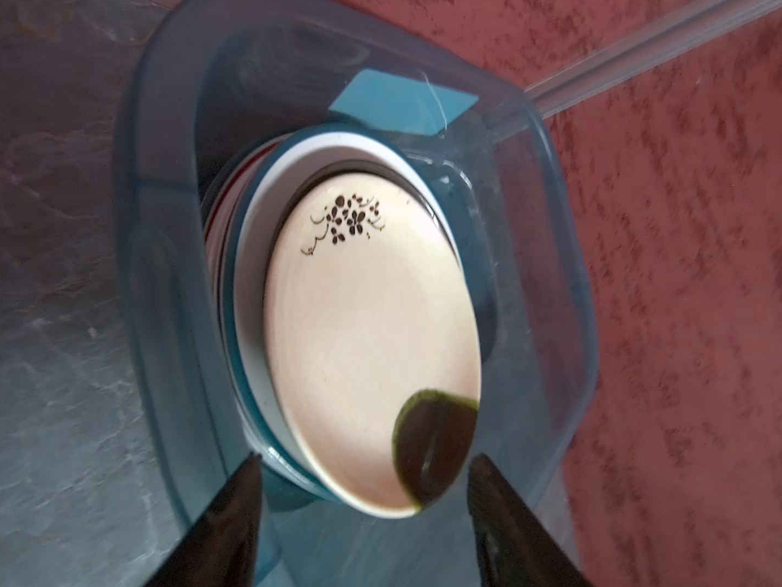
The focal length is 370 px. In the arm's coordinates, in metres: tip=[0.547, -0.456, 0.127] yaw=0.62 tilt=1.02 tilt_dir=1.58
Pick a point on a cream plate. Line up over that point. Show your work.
Cream plate: pixel (370, 333)
Where the gripper would land: (198, 442)
Offset right in the picture ≈ 0.065 m
Offset up in the picture ≈ 0.048 m
Picture right, in the arm's axes = (cos(yaw), sin(yaw)) = (cos(0.62), sin(0.62)) = (0.814, 0.581)
Picture up, in the arm's axes = (-sin(yaw), cos(yaw)) = (-0.581, 0.814)
Move = offset right × picture right + offset up × picture up = 0.065 × (0.814, 0.581) + 0.048 × (-0.581, 0.814) = (0.025, 0.077) m
Target = tip + move = (0.547, -0.456) + (0.025, 0.077) = (0.572, -0.379) m
Distance to move = √(0.025² + 0.077²) = 0.081 m
Lined up before moving (within 0.02 m)? 0.081 ≥ 0.02, so no
